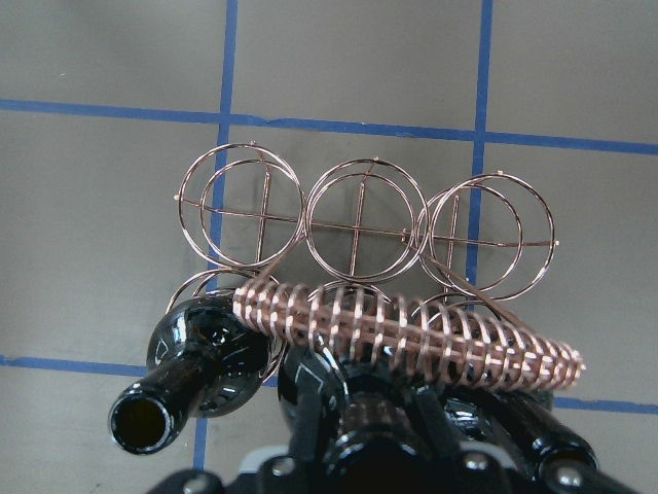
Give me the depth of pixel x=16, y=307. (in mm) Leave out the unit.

444

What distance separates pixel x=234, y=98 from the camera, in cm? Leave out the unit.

44

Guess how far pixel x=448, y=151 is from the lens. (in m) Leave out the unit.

0.44

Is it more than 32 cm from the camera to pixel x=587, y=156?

Yes.

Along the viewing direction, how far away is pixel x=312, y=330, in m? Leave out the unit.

0.12

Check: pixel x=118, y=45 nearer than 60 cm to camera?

Yes.

